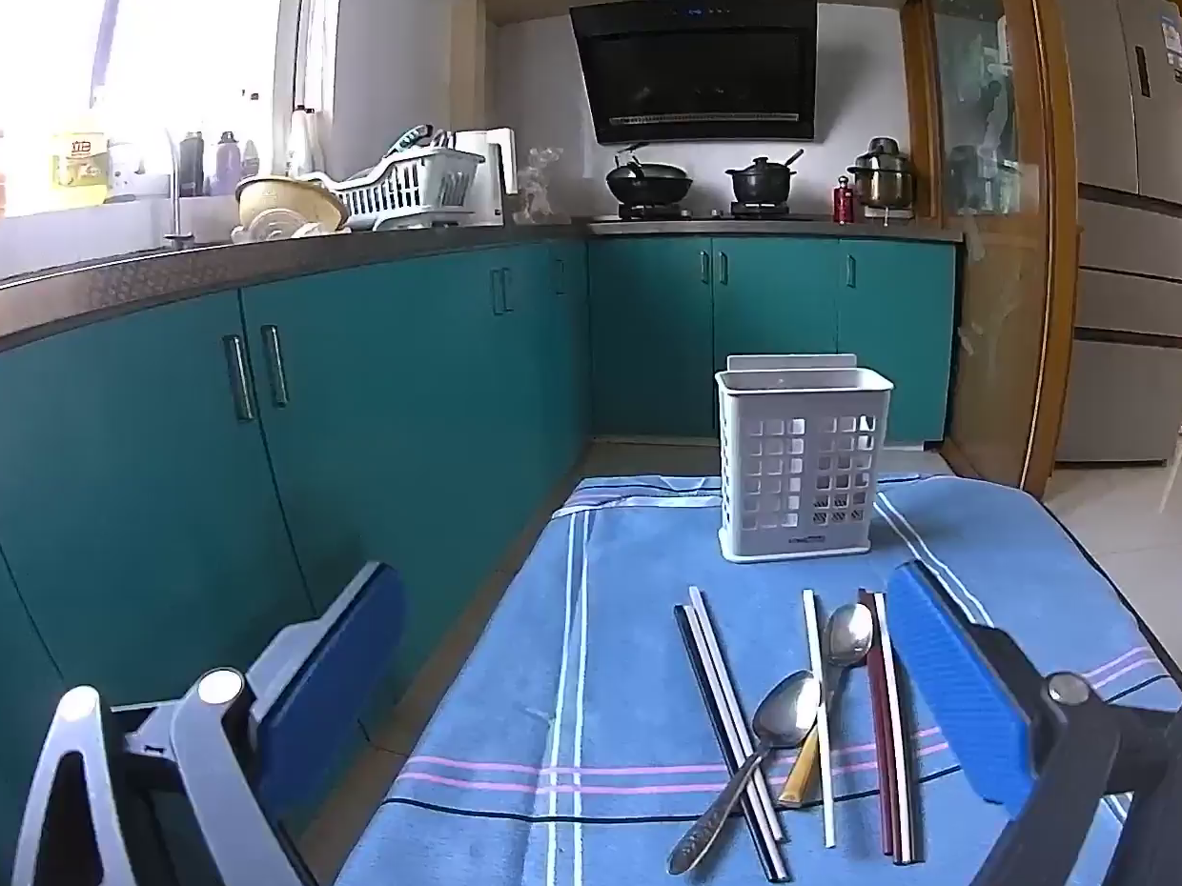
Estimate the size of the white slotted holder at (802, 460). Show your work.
Real size: about 18.6 cm
Edge pixels: (804, 355), (804, 557)
Size in the image = 557 - 355 = 202 px
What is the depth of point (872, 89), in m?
2.118
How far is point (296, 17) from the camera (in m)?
1.214
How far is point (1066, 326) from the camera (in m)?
1.267
